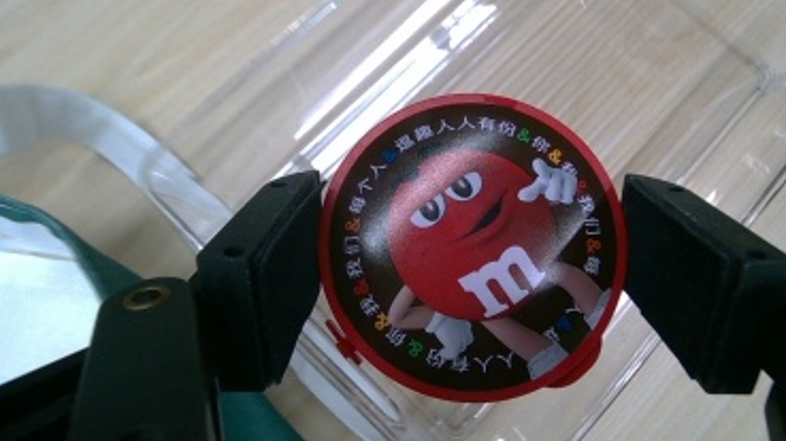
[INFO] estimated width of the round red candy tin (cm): 5.9
